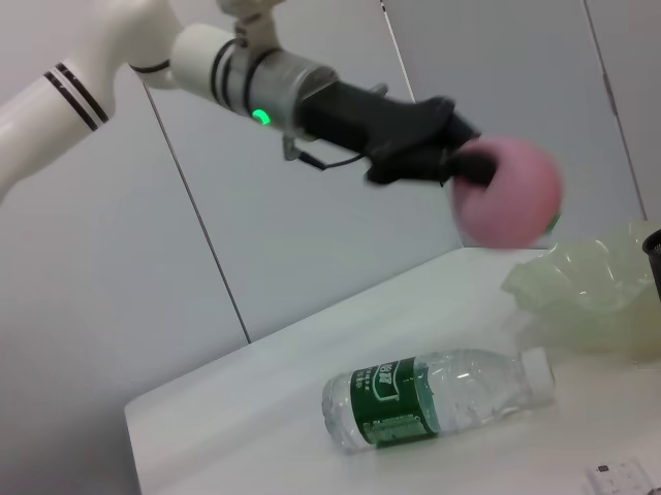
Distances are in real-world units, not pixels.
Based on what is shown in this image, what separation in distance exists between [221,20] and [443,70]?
0.338 metres

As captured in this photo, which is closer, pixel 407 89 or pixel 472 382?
pixel 472 382

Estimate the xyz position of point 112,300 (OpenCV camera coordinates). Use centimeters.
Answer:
(-32.7, 7.5, 91.3)

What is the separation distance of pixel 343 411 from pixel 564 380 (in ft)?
0.597

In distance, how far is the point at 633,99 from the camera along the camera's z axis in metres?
0.665

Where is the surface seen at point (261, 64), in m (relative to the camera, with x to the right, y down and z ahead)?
(-0.061, -0.148, 0.504)

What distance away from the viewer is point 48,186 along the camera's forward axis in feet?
2.881

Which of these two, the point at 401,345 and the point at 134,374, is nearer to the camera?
the point at 401,345

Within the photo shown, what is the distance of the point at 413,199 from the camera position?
3.457ft

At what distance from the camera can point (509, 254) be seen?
946mm

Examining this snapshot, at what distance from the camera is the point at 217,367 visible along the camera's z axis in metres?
0.909

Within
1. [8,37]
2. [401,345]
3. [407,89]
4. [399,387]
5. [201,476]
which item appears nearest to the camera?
[399,387]

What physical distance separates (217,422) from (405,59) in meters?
0.641

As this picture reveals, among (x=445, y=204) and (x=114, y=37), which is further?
(x=445, y=204)

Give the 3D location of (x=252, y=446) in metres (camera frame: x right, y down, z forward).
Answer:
(-0.081, 0.189, 0.603)

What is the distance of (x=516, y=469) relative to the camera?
41.8cm

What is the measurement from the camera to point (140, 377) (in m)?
0.929

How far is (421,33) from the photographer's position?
3.109 feet

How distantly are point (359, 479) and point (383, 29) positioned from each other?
0.756 meters

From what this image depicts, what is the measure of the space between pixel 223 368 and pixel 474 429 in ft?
1.599

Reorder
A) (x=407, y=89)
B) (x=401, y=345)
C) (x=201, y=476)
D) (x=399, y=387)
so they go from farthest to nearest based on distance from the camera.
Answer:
(x=407, y=89) → (x=401, y=345) → (x=201, y=476) → (x=399, y=387)

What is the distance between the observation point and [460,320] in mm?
742

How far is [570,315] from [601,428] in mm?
139
